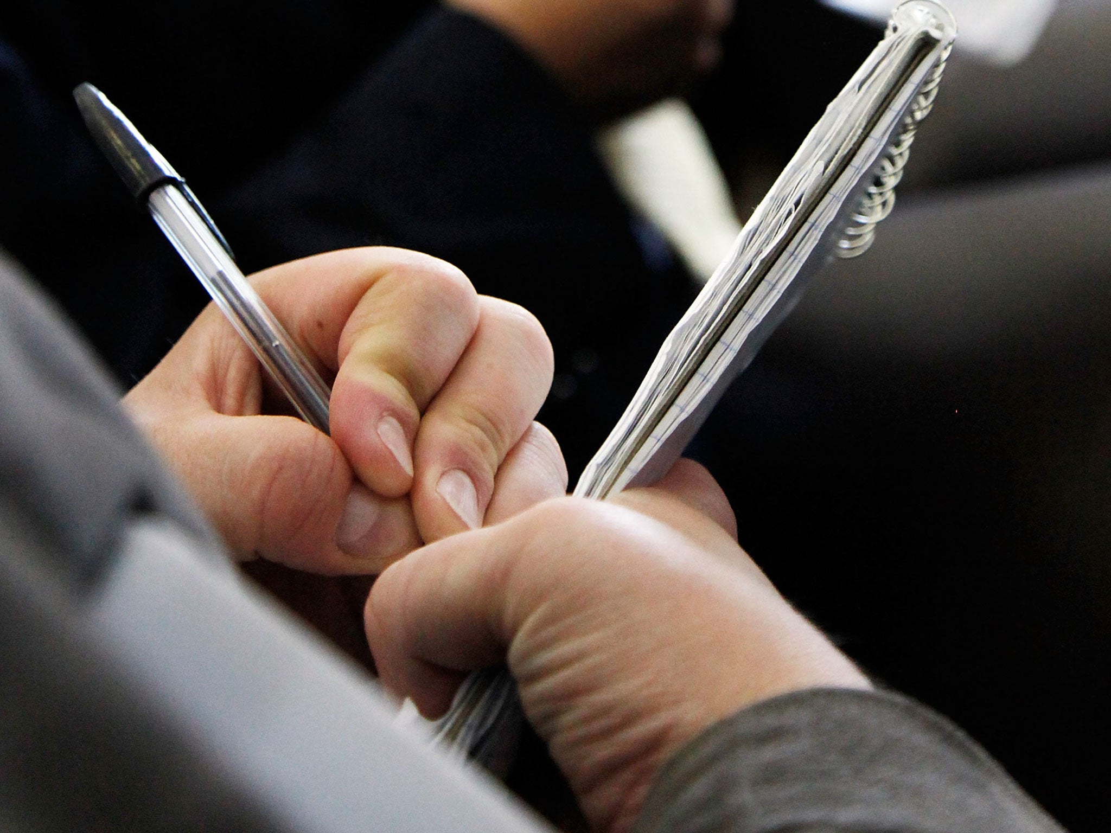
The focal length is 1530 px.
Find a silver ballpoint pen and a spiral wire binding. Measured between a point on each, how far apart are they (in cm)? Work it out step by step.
Silver ballpoint pen: at (203, 253), depth ≈ 31.5 cm
Spiral wire binding: at (890, 169), depth ≈ 30.9 cm
Gap in the image plane ≈ 14.1 cm
Depth gap = 31.5 − 30.9 = 0.6 cm
Distance = √(gap in the image plane² + depth gap²) = √(14.1² + 0.6²) = 14.1 cm
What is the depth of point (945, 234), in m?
0.412
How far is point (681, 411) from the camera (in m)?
0.274
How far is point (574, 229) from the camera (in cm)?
39.7
